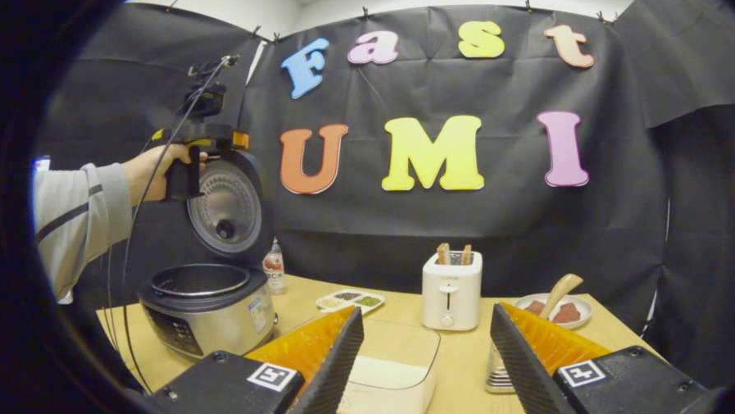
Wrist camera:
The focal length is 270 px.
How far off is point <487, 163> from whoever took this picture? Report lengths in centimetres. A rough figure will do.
78 centimetres or so.

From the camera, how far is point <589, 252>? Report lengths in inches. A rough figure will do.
Somewhere near 25 inches.

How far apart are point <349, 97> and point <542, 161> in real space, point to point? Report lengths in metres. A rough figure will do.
About 0.76 metres, straight-line.

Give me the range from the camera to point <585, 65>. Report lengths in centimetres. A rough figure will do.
The camera is 59 centimetres from point <585, 65>.

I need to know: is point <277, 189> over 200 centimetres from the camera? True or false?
False.

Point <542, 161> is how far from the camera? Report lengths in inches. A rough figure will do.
That's 27 inches.

